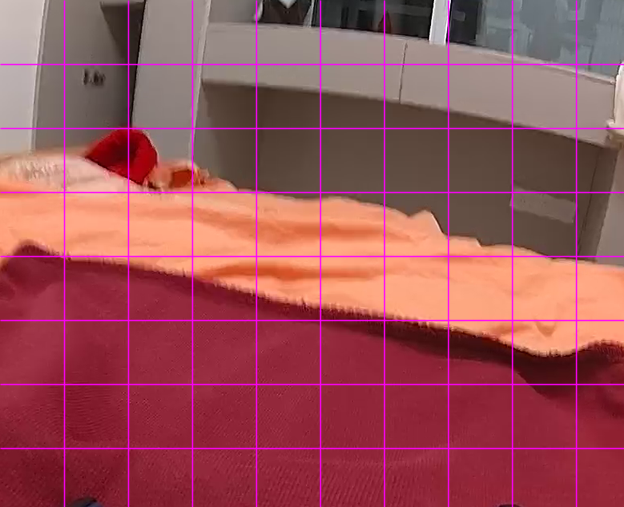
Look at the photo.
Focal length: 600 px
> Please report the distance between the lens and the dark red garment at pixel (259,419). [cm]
About 24.1 centimeters from the camera.
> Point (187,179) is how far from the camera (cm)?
I'd estimate 141.3 centimeters.
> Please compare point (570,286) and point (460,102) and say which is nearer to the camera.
Point (570,286).
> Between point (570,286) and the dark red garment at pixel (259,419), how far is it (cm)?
Close to 39.6 centimeters.
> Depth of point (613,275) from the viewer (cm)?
About 58.4 centimeters.
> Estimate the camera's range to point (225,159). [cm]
228.2 centimeters or so.
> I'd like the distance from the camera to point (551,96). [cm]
161.8 centimeters.
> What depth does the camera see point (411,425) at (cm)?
Its depth is about 25.1 centimeters.
